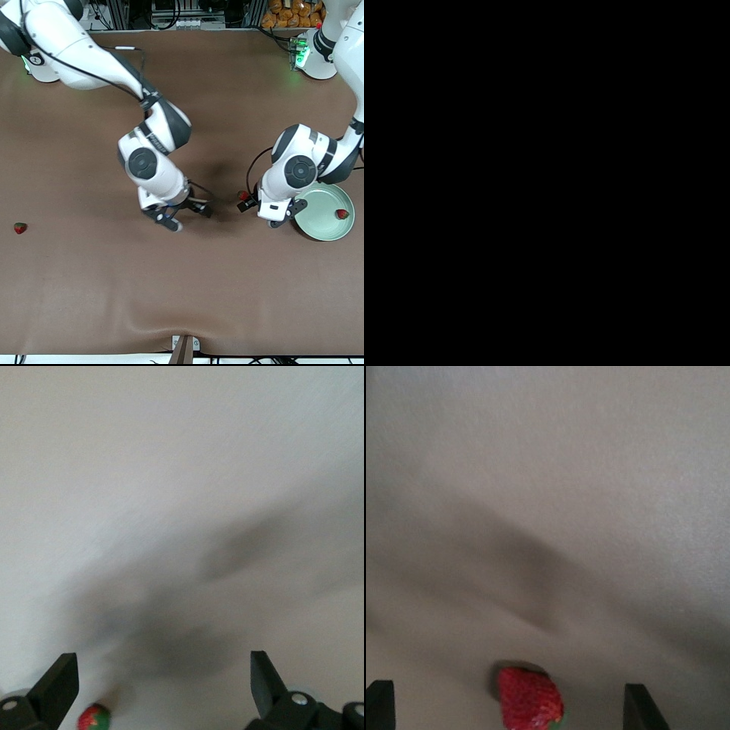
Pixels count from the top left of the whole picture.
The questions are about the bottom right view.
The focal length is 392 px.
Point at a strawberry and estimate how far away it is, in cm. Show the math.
Position in the image: (530, 704)
Endpoints: (500, 707), (559, 690)
Apparent size = √((559 - 500)² + (707 - 690)²) = 61 px
Actual size ≈ 3.2 cm
Distance = focal length · actual size / apparent size = 392 · 3.2 / 61 = 20.6 cm
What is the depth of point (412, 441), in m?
0.171
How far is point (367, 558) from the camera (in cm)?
18.8
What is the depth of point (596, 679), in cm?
20.7
